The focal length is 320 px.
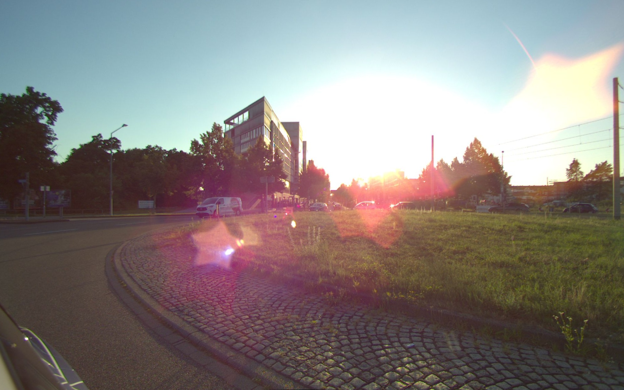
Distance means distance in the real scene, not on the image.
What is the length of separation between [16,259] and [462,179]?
7435 cm

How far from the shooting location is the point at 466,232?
35.9ft

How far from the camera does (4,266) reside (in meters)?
7.52

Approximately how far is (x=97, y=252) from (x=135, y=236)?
16.2ft

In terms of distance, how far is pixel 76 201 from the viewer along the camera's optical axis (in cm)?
4937

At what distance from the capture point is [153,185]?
1725 inches

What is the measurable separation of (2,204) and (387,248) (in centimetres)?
5062

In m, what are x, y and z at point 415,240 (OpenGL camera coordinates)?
(3.06, -1.28, -9.14)

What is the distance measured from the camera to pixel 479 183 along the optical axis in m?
65.8

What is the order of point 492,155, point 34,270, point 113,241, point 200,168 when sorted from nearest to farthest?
point 34,270
point 113,241
point 200,168
point 492,155

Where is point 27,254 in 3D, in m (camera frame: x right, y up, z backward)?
(-7.96, -1.69, -9.23)

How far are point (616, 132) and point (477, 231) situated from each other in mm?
16094

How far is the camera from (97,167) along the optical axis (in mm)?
61034

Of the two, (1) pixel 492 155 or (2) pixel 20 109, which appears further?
(1) pixel 492 155

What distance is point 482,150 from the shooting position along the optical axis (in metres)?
67.7

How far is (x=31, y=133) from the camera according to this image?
3859 cm

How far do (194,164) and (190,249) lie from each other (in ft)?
132

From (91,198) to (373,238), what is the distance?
5455cm

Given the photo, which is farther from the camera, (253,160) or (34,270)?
(253,160)

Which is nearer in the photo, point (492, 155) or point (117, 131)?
point (117, 131)

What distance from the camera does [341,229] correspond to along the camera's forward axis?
484 inches

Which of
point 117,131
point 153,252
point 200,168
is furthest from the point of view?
point 200,168

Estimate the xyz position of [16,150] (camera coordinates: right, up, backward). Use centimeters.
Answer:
(-3527, 514, -3936)
